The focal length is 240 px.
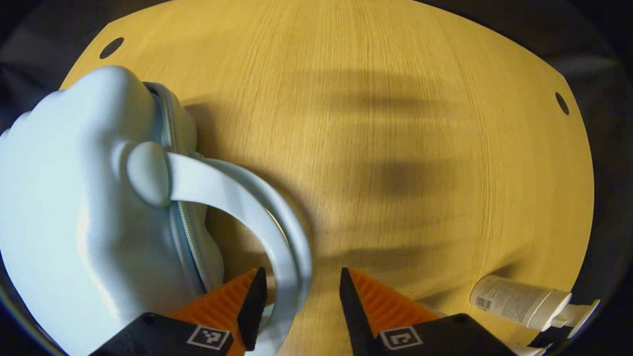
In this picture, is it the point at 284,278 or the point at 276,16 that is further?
the point at 276,16

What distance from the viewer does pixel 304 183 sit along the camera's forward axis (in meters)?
0.176

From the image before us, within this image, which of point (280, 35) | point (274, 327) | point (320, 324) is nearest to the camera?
point (274, 327)

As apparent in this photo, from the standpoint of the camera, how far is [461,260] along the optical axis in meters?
0.169

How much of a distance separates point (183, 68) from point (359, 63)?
18.3 centimetres

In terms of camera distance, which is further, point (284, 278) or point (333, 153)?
point (333, 153)

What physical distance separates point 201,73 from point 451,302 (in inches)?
13.98

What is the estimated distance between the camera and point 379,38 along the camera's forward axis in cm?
20.7

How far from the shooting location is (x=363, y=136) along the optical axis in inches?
7.26

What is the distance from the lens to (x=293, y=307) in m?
0.117

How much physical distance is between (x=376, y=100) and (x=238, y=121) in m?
0.123

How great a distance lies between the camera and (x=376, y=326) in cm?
7.1

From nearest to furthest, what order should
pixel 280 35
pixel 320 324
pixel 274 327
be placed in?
pixel 274 327
pixel 320 324
pixel 280 35

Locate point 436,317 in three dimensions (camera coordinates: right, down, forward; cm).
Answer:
(5.4, 6.9, 7.3)

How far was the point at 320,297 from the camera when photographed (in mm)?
164

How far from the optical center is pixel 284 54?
19.6 cm

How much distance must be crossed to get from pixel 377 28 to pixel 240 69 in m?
0.169

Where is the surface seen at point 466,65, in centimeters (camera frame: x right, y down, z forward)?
(18.8, -15.7, 20.9)

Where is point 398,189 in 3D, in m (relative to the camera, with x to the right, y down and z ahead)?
(0.067, 0.011, 0.178)

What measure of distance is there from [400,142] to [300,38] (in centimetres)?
15.9

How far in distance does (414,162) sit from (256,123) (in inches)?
5.41

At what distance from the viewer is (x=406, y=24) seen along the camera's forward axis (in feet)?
0.714
